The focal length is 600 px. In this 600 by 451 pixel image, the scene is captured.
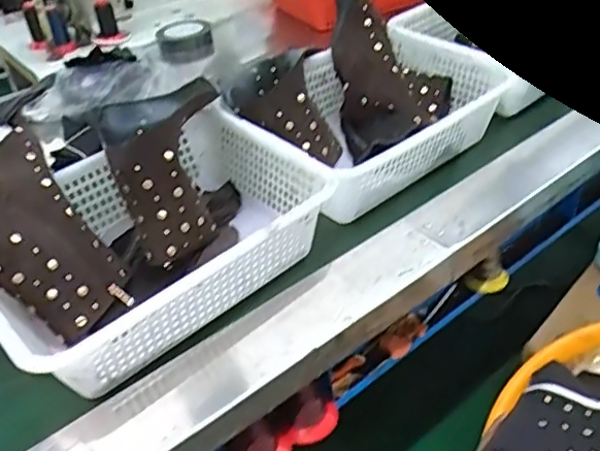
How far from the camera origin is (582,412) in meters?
0.660

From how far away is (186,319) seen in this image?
0.647 metres

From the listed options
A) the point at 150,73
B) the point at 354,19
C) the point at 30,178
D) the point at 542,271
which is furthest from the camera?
the point at 542,271

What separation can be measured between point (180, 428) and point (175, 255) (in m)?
0.243

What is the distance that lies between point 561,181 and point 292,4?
82.7cm

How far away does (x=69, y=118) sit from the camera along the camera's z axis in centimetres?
100.0

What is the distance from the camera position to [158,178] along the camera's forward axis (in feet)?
2.286

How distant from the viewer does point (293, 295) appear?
681mm

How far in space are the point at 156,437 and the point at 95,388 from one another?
92mm

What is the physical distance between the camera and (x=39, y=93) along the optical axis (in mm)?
1027

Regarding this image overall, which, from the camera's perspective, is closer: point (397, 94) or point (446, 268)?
point (446, 268)

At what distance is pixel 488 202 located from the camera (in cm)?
78.0

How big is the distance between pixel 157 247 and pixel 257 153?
0.187m

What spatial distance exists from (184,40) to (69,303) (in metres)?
0.792

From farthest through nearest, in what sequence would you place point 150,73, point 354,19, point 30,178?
point 150,73
point 354,19
point 30,178

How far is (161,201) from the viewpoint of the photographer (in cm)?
70.7

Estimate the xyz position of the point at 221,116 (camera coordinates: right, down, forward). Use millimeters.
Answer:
(-109, -151, 819)

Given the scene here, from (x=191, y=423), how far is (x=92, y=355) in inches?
4.39

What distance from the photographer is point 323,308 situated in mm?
656

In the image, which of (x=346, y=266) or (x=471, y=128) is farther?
(x=471, y=128)

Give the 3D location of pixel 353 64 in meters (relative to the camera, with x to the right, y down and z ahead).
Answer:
(0.088, -0.265, 0.975)

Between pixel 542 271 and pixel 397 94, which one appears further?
pixel 542 271

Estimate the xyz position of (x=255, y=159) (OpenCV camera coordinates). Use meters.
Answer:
(-0.061, -0.090, 0.808)
